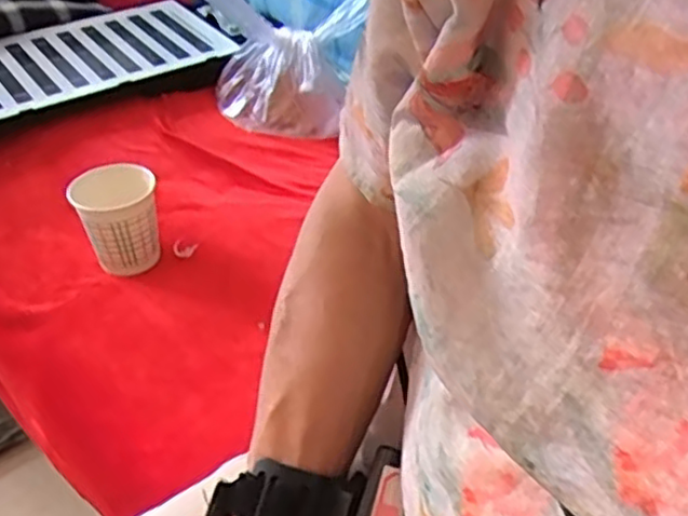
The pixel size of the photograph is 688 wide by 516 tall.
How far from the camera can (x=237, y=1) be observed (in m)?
0.770

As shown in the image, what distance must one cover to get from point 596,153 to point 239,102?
68.2cm

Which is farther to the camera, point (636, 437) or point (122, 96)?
point (122, 96)

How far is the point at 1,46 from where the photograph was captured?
904mm

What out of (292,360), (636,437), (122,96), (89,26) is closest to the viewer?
(636,437)

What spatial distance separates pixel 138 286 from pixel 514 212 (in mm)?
490

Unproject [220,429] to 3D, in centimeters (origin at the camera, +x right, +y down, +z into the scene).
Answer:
(-9.2, 12.8, 54.1)

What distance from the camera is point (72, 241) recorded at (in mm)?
697

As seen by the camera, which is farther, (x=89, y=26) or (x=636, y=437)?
(x=89, y=26)

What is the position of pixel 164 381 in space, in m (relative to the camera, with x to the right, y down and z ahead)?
(-0.141, 0.097, 0.573)

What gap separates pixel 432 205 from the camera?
23.3 centimetres

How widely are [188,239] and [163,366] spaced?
141mm

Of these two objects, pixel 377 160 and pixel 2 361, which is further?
pixel 2 361

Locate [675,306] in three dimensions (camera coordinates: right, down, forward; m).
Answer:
(0.092, 0.013, 0.193)

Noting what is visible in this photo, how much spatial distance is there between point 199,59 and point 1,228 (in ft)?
1.065

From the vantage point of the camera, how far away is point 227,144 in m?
0.802

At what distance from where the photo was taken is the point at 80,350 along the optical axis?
0.600m

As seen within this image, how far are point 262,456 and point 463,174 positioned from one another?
190mm

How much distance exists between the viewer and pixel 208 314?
61.8 centimetres

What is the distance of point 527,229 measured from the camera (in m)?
0.211

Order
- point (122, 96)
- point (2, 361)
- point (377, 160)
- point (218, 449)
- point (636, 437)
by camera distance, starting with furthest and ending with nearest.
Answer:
1. point (122, 96)
2. point (2, 361)
3. point (218, 449)
4. point (377, 160)
5. point (636, 437)

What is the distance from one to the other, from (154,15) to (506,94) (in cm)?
87.8

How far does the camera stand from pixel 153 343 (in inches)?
23.64
